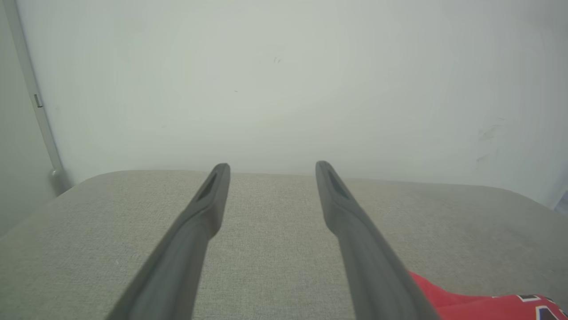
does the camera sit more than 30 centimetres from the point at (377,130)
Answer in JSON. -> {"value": true}
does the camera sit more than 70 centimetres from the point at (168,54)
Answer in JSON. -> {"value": false}
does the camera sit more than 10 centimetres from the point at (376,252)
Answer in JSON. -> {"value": false}
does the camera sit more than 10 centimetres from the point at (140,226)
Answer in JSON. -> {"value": true}
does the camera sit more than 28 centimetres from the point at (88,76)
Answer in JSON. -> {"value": true}
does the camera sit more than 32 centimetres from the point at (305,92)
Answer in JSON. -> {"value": true}
